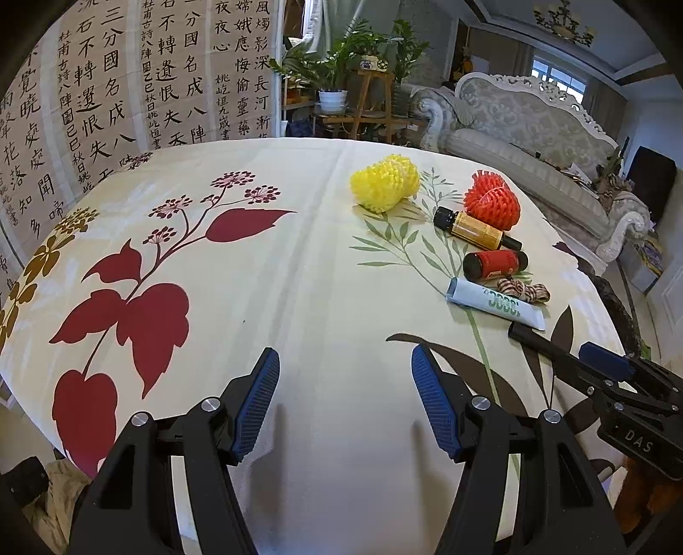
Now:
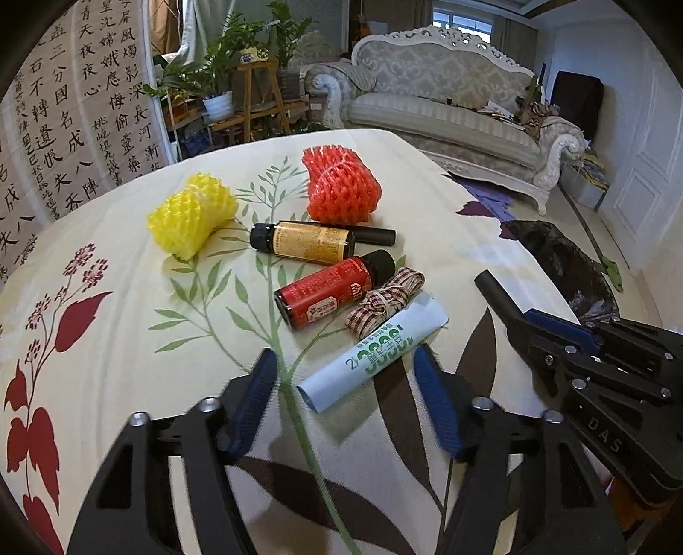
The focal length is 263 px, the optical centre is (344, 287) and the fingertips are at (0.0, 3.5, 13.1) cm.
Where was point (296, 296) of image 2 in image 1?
[486, 259]
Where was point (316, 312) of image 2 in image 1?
[491, 271]
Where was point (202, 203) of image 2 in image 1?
[403, 177]
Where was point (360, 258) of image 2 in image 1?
[511, 250]
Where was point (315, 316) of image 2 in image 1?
[489, 273]
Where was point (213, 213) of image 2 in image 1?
[407, 188]
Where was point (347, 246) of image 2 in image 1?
[502, 241]
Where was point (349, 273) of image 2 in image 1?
[510, 259]
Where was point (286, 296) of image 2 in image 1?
[481, 258]
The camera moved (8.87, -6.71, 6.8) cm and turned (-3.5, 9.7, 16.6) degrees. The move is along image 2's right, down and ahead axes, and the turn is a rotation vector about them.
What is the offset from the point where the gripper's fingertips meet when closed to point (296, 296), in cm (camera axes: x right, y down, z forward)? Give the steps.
Match in image 1: (486, 259)
Lens distortion: too large to triangulate
Depth by eye ≈ 13.1 cm
Right of the camera = (x - centre x) · depth / focal length = (296 - 344) · 13.1 / 263 = -2.4 cm
Down from the camera = (y - centre y) · depth / focal length = (296 - 287) · 13.1 / 263 = 0.4 cm
From the fingertips = (right, down, depth) - fingertips = (-2.4, 0.4, 13.1) - (0.0, 3.5, 13.1) = (-2.4, -3.1, 0.0) cm
Would the fingertips close on that exact spot? no
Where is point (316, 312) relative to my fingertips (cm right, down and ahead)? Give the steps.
Match in image 1: (491, 271)
Lens distortion: too large to triangulate
Depth by eye ≈ 13.4 cm
Right of the camera = (x - centre x) · depth / focal length = (316 - 344) · 13.4 / 263 = -1.4 cm
Down from the camera = (y - centre y) · depth / focal length = (312 - 287) · 13.4 / 263 = 1.3 cm
From the fingertips = (right, down, depth) - fingertips = (-1.4, 1.3, 13.4) - (0.0, 3.5, 13.1) = (-1.4, -2.2, 0.3) cm
Would the fingertips close on that exact spot? no
